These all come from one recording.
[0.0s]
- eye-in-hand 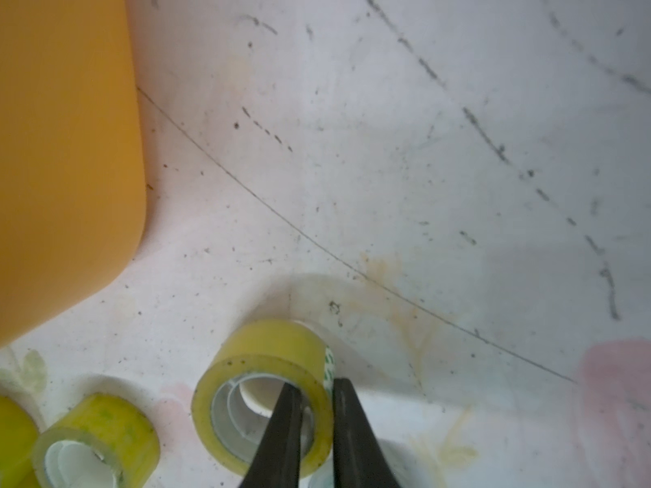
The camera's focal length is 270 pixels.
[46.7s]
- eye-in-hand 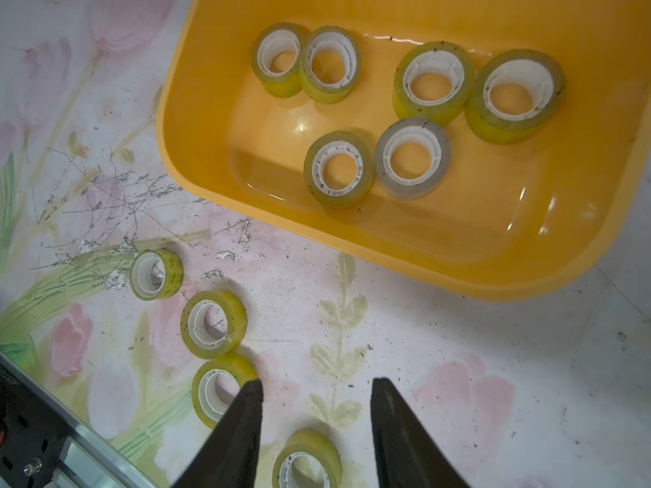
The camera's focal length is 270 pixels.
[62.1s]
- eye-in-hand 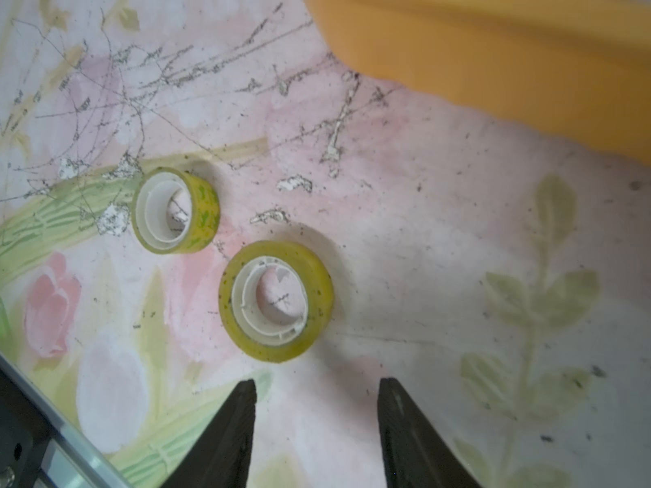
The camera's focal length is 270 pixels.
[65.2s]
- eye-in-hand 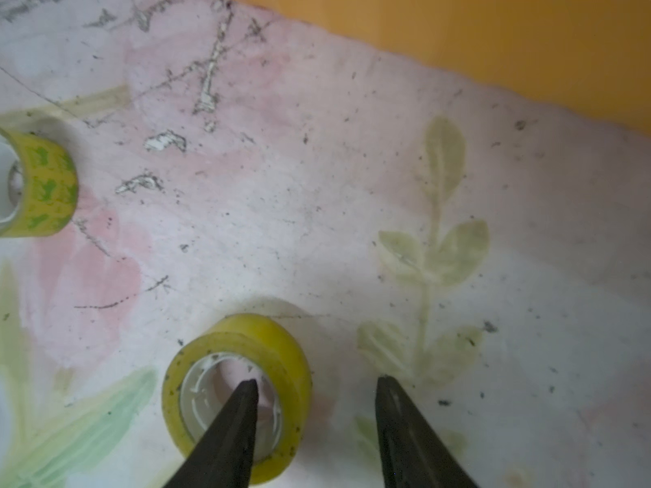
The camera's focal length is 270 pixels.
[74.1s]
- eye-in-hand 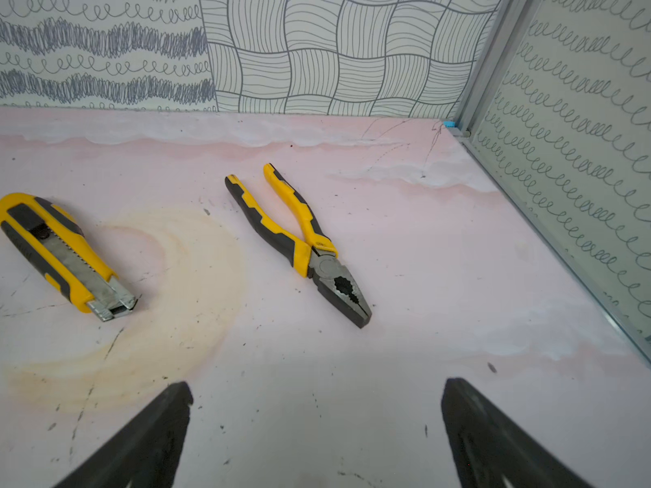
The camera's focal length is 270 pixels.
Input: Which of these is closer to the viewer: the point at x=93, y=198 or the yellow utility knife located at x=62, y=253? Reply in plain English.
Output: Comparing how far the point at x=93, y=198 and the yellow utility knife located at x=62, y=253 are from the camera, the nearer is the yellow utility knife located at x=62, y=253.
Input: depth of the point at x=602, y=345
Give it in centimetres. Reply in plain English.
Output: The camera is separated from the point at x=602, y=345 by 20.8 centimeters.
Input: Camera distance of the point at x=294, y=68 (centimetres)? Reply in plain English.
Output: The distance from the camera to the point at x=294, y=68 is 40.0 centimeters.
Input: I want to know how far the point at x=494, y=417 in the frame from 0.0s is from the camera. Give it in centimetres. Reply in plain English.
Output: The z-distance from the camera to the point at x=494, y=417 in the frame from 0.0s is 10.6 centimeters.
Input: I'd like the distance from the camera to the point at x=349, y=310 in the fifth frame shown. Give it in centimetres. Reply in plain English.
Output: The camera depth at the point at x=349, y=310 in the fifth frame shown is 18.9 centimeters.
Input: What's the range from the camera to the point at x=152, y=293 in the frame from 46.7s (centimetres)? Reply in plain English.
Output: From the lens, the point at x=152, y=293 in the frame from 46.7s is about 22.2 centimeters away.
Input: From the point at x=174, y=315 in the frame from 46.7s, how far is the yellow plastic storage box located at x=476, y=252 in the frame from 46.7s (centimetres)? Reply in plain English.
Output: The estimated distance from the yellow plastic storage box located at x=476, y=252 in the frame from 46.7s to the point at x=174, y=315 in the frame from 46.7s is 24.1 centimeters.
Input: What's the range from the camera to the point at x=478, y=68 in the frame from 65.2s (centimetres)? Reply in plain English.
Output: From the lens, the point at x=478, y=68 in the frame from 65.2s is about 8.8 centimeters away.
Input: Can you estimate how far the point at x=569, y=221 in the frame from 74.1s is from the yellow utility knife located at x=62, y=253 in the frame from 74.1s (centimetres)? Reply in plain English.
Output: The segment joining the yellow utility knife located at x=62, y=253 in the frame from 74.1s and the point at x=569, y=221 in the frame from 74.1s has a length of 45.6 centimeters.
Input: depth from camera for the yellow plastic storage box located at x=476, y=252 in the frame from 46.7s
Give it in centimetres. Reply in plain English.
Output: The camera's distance to the yellow plastic storage box located at x=476, y=252 in the frame from 46.7s comes out to 18.4 centimeters.
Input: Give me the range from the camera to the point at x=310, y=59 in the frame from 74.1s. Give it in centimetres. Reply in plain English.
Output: The camera's distance to the point at x=310, y=59 in the frame from 74.1s comes out to 39.4 centimeters.
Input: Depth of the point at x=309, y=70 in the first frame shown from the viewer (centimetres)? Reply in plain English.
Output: The camera's distance to the point at x=309, y=70 in the first frame shown comes out to 8.6 centimeters.
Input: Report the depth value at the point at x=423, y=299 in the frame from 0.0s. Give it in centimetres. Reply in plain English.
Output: The estimated depth of the point at x=423, y=299 in the frame from 0.0s from the camera is 9.9 centimeters.
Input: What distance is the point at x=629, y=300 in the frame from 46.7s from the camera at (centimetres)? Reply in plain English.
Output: Looking through the camera, the point at x=629, y=300 in the frame from 46.7s is about 16.7 centimeters away.
